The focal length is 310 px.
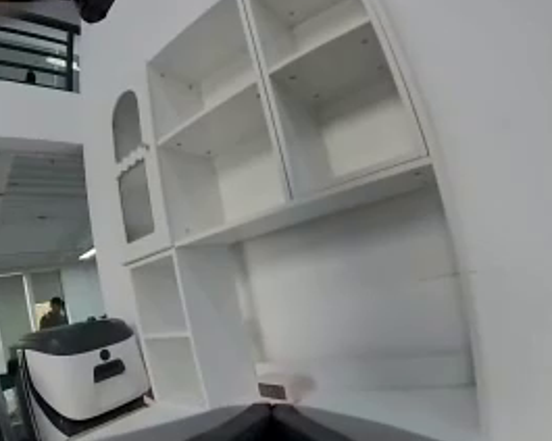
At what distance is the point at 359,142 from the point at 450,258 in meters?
0.39

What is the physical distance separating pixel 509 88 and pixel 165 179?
929 mm

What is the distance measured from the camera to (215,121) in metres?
0.87

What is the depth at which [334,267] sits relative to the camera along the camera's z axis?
0.90m

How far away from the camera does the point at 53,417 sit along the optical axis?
40.86 inches

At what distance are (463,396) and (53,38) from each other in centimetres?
353.2

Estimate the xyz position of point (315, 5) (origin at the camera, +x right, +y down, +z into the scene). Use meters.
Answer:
(0.117, -0.652, 0.861)

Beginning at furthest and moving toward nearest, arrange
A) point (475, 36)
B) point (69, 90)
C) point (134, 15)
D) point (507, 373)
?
point (69, 90) > point (134, 15) > point (475, 36) > point (507, 373)

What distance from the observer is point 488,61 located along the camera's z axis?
0.63m

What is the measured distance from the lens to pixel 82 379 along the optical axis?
1.11 m

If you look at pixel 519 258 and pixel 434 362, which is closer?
pixel 519 258

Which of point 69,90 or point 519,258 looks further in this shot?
point 69,90

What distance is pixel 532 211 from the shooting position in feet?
1.91

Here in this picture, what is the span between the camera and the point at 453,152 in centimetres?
69.4

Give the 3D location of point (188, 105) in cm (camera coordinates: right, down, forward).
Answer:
(-31.1, -41.8, 108.6)

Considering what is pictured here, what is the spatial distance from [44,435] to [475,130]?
197.4cm

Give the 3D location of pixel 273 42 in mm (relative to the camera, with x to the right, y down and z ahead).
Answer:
(-5, -473, 787)

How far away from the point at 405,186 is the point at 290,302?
52.1 cm

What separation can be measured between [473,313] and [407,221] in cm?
34.2

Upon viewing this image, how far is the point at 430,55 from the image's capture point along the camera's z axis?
71.9 centimetres

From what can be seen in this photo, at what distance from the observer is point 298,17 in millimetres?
905

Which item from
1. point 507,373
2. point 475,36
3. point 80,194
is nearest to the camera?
point 507,373

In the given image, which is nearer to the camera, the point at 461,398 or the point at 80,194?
the point at 461,398
